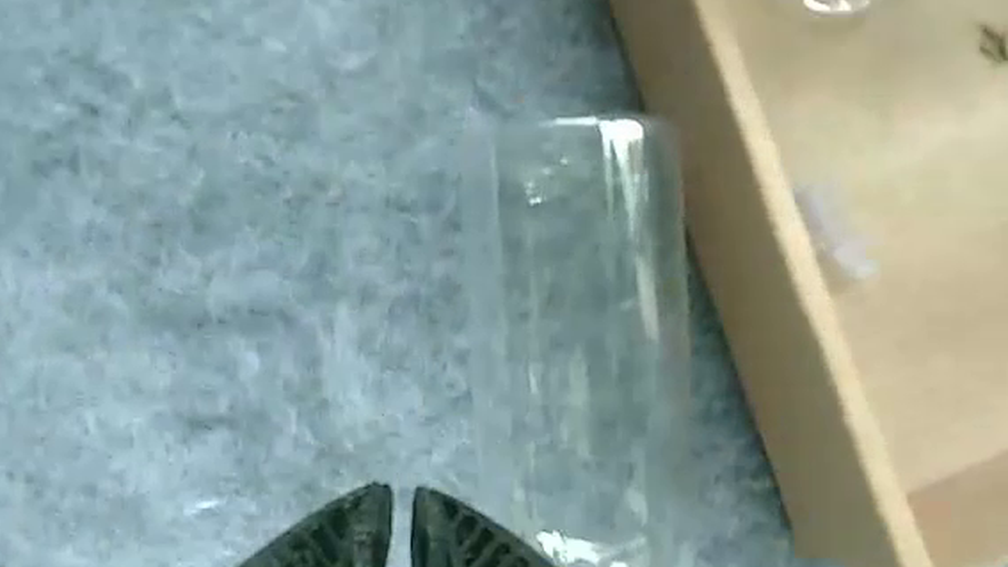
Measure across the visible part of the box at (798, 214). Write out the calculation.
Physical size ≈ 12.1 cm
Edges: (798, 7), (798, 550)
Size in pixels = 550 - 7 = 543 px
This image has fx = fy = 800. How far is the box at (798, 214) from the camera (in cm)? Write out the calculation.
Depth = focal length × physical size / size in pixels = 800 × 12.1 / 543 = 17.8 cm
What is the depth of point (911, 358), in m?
0.182
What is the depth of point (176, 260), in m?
0.170
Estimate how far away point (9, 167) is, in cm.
16.8
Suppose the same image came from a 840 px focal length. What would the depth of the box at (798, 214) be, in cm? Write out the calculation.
Depth = focal length × physical size / size in pixels = 840 × 12.1 / 543 = 18.7 cm
